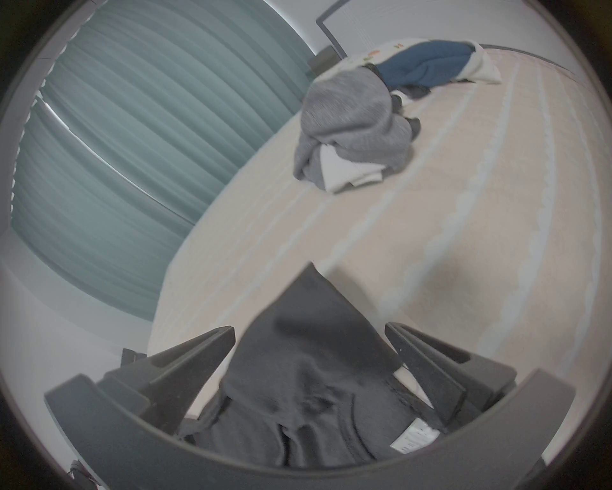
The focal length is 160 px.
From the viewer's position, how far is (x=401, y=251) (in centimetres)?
13.6

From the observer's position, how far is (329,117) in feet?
0.617

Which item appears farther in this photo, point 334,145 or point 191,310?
point 191,310

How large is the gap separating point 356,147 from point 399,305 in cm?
16.7

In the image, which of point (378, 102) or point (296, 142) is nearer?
point (378, 102)

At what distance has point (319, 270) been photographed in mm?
182

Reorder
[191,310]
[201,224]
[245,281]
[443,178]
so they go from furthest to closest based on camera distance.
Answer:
[201,224]
[191,310]
[245,281]
[443,178]

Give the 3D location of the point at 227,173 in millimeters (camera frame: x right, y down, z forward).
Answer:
(-613, -566, 1158)

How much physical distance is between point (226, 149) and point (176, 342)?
1241 mm

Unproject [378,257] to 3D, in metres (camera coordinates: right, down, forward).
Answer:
(0.069, 0.012, 0.147)

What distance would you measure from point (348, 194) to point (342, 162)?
0.043 meters

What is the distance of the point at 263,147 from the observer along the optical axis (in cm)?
82.6

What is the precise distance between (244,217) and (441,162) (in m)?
0.410

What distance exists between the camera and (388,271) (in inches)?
5.31

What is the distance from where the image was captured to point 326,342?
112 mm

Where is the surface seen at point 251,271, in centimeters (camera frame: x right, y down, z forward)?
(-9.1, 4.4, 26.6)

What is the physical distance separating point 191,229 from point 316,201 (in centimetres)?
144.2

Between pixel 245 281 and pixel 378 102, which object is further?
pixel 245 281

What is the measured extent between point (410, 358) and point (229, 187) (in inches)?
37.25

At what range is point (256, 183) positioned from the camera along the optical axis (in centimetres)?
51.0

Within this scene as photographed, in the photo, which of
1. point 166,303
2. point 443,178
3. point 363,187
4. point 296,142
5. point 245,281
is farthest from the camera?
point 166,303

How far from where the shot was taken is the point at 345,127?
17.5 cm

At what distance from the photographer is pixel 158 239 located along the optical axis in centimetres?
116.4
